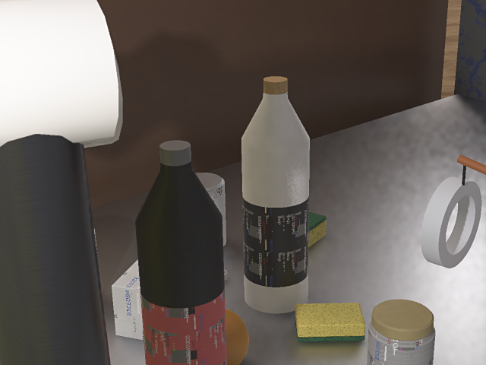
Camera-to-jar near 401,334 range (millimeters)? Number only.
874
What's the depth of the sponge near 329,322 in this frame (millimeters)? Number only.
1023
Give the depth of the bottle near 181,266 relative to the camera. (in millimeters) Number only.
789
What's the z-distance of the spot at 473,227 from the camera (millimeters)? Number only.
1032
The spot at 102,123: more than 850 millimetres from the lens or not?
nope
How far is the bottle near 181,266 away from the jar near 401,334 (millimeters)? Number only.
259
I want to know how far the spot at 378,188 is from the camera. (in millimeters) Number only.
1492
